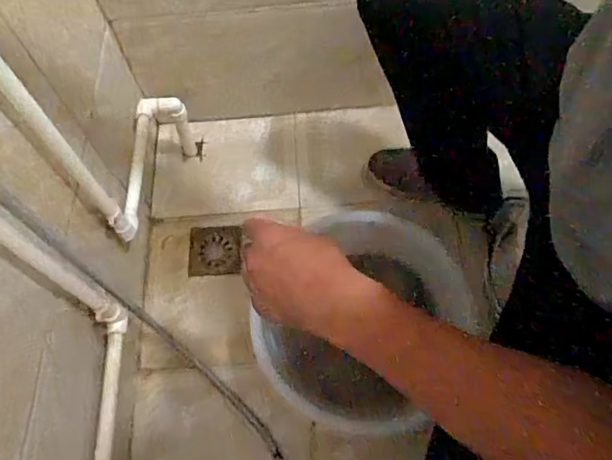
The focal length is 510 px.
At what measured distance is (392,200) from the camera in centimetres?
100.5

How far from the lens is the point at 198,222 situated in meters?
1.03

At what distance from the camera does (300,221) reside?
3.298 ft

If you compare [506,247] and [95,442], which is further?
[506,247]

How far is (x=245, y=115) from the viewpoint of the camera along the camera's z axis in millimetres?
1125

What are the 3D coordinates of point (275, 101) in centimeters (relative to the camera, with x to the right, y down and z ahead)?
(-6.5, -27.2, 107.6)

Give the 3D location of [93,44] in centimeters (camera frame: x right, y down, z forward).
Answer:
(-33.6, -29.3, 80.5)

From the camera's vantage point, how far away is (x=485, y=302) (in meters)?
0.76

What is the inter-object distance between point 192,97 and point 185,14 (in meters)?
0.18

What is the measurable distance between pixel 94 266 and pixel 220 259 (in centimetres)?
23.8

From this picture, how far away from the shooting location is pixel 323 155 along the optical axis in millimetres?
1081

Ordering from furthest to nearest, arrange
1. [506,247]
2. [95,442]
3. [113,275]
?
[113,275] > [506,247] > [95,442]

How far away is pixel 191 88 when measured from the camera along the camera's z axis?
3.303 ft

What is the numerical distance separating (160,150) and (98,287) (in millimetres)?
480

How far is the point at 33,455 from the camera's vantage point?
602 millimetres

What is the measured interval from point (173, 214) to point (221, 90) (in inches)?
10.63

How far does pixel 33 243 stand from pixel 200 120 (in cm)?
62.2

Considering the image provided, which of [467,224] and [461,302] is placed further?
[467,224]

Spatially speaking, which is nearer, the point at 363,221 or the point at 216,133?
the point at 363,221

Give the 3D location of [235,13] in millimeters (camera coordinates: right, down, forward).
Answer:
(-123, -378, 888)

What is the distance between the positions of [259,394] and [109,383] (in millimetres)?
257

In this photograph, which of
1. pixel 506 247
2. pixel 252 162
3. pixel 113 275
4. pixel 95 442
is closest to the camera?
pixel 95 442

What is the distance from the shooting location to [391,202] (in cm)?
100.4
